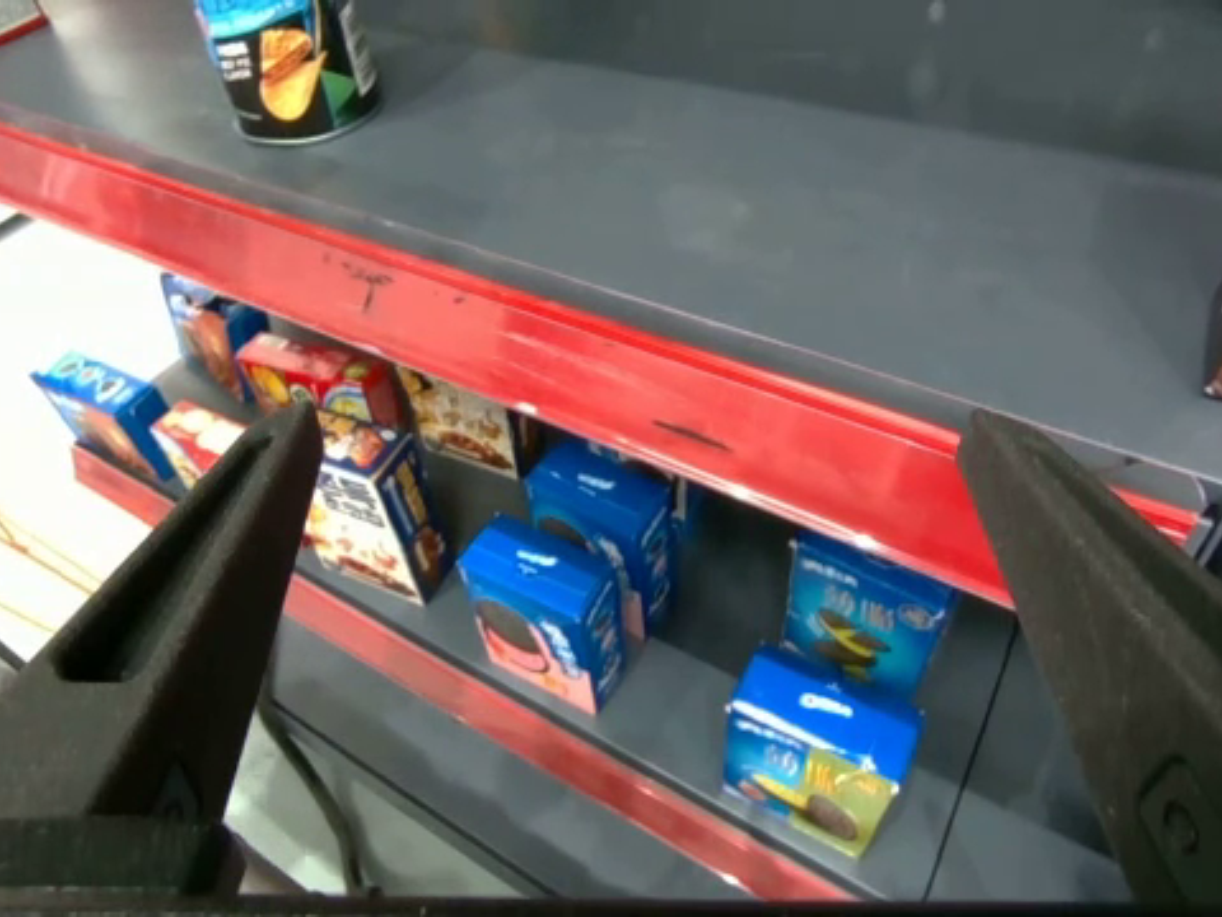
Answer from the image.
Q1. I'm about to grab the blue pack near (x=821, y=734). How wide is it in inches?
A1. 3.8

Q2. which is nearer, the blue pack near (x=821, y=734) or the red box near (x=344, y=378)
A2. blue pack

